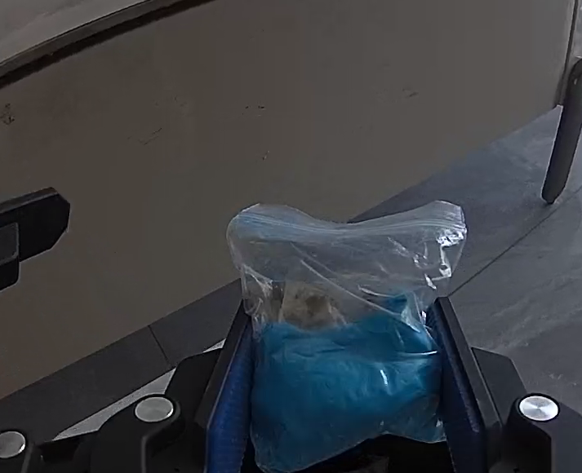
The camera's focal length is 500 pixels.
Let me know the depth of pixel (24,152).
It's roughly 25.8 cm from the lens.
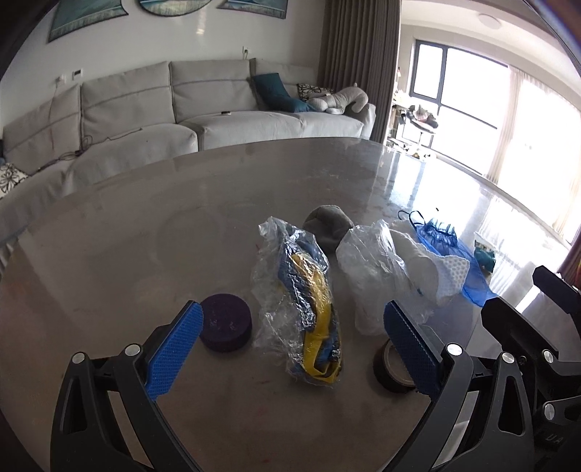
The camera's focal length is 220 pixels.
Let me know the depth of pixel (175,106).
It's roughly 124.5 cm from the lens.
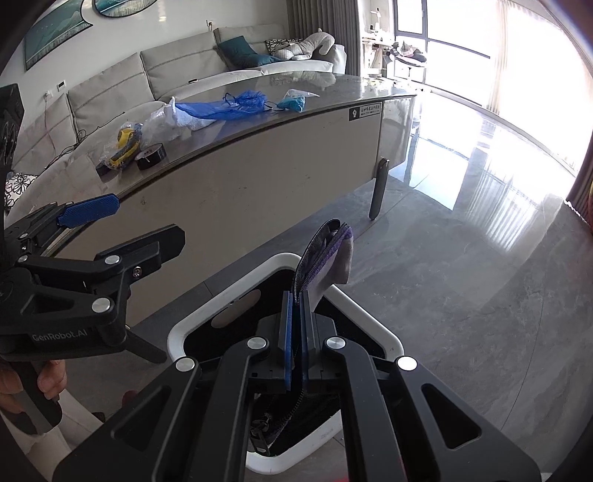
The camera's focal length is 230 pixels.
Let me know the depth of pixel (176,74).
It's roughly 130.7 cm from the lens.
